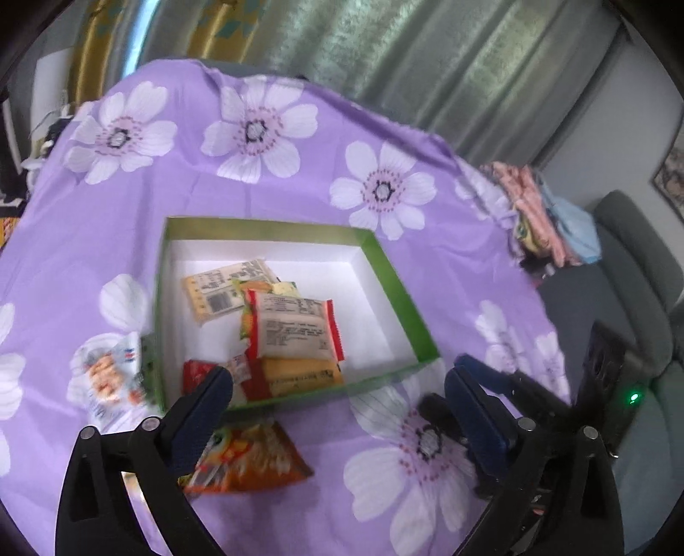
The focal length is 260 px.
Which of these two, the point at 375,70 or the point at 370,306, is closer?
the point at 370,306

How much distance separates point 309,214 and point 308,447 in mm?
378

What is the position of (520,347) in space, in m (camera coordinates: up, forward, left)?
(-0.135, 0.526, -0.442)

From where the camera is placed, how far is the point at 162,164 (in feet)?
1.199

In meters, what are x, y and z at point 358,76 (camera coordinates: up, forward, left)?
(0.749, 0.687, -0.066)

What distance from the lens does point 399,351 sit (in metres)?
0.327

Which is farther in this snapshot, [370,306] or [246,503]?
[370,306]

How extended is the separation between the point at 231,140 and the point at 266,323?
38.5cm

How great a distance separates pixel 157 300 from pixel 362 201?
1.501 feet

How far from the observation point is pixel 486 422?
68 mm

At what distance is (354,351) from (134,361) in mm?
243

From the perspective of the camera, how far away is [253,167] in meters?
0.464

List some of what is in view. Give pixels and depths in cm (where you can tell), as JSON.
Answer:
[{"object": "white printed packet", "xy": [110, 376]}, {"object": "orange packet", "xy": [252, 457], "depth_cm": 15.4}, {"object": "green box", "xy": [384, 265], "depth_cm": 34.6}, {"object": "grey sofa", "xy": [632, 256]}]

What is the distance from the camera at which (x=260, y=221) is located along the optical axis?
28.7 cm

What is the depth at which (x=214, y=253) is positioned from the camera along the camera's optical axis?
29.6cm

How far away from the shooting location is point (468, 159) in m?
1.039

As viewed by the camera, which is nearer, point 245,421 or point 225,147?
point 245,421

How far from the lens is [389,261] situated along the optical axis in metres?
0.338
